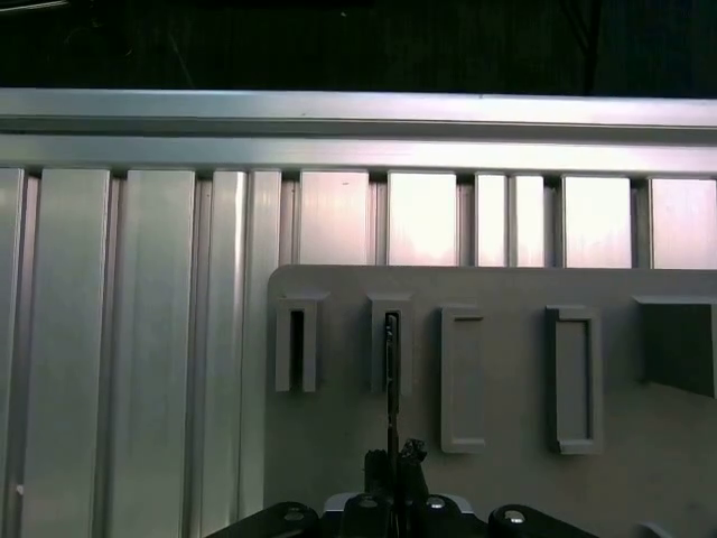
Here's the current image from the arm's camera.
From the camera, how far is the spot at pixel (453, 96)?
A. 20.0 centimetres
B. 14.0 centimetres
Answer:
A. 20.0 centimetres
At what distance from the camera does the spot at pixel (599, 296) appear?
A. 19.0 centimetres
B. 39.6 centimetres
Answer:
A. 19.0 centimetres
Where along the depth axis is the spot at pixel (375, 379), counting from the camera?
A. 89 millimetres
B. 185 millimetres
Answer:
B. 185 millimetres
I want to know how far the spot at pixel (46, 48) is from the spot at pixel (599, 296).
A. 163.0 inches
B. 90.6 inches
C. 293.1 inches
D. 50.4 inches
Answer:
D. 50.4 inches
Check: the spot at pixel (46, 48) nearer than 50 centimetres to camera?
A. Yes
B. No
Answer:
B. No
